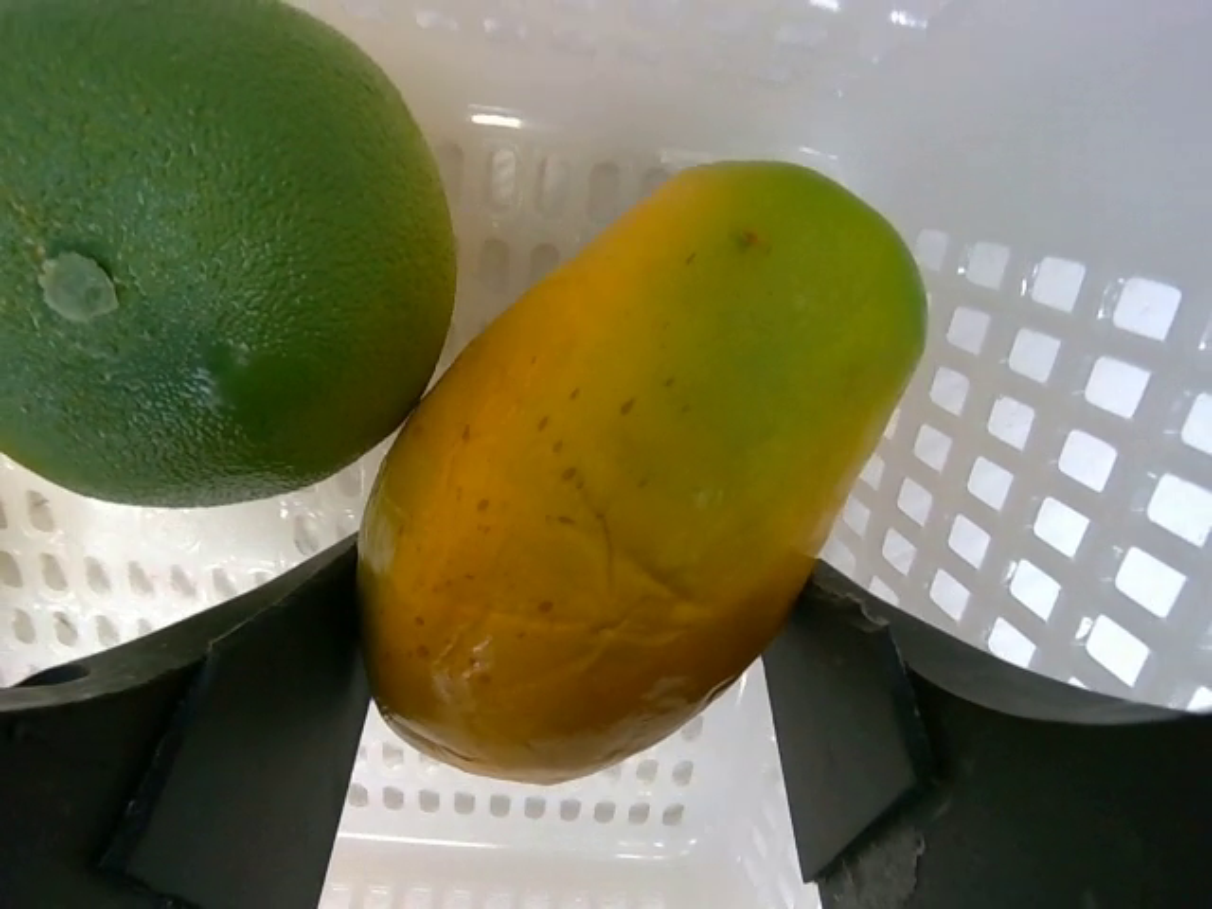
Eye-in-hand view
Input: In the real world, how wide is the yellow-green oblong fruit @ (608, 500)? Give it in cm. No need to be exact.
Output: 6
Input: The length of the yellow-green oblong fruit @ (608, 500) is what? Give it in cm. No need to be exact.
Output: 9
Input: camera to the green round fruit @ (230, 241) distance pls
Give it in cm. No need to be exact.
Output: 8
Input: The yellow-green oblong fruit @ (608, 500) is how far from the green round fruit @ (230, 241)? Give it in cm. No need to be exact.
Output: 5
